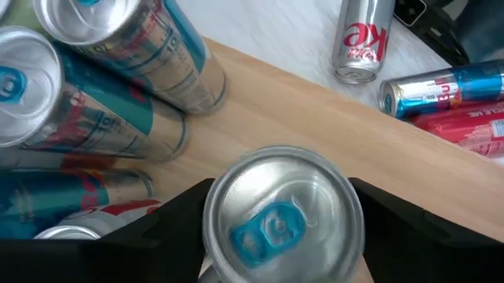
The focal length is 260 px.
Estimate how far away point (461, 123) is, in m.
0.278
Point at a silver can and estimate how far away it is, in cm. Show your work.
Position in the image: (366, 15)
Opposite edges: (336, 35), (386, 44)
Size in pixels = √((386 − 336)² + (44 − 35)²) = 51 px
Actual size ≈ 6.1 cm
Distance = focal length × actual size / size in pixels = 260 × 6.1 / 51 = 31.1 cm
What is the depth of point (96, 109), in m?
0.123
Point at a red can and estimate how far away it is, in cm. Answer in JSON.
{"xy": [469, 126], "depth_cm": 27.3}
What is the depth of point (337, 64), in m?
0.324
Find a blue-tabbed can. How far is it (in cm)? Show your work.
Position in the image: (435, 91)
Opposite edges: (439, 71), (446, 109)
Size in pixels = √((446 − 439)² + (109 − 71)²) = 39 px
Actual size ≈ 4.7 cm
Distance = focal length × actual size / size in pixels = 260 × 4.7 / 39 = 31.3 cm
